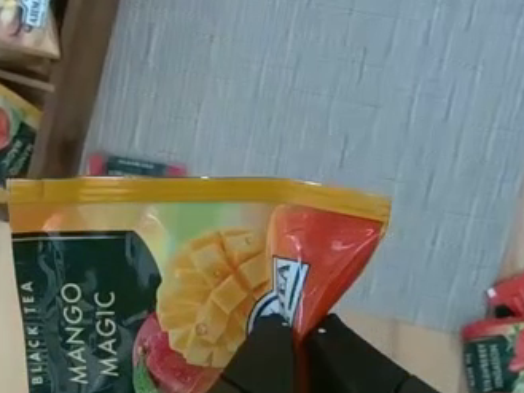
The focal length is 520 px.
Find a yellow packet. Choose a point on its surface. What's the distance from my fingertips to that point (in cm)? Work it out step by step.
Where the fingertips would meet: pixel (291, 327), depth: about 11.0 cm
Yellow packet: pixel (163, 258), depth: about 10.7 cm
Forward = object depth - fingertip depth = 10.7 - 11.0 = -0.3 cm
Right of the fingertips: about -2.7 cm
Down from the fingertips: about -1.5 cm
Total distance = sqrt(forward^2 + right^2 + down^2) = sqrt((-0.3)^2 + (-2.7)^2 + (-1.5)^2) = 3.1 cm
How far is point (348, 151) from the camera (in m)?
0.332
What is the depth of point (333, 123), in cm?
33.2
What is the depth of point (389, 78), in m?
0.324
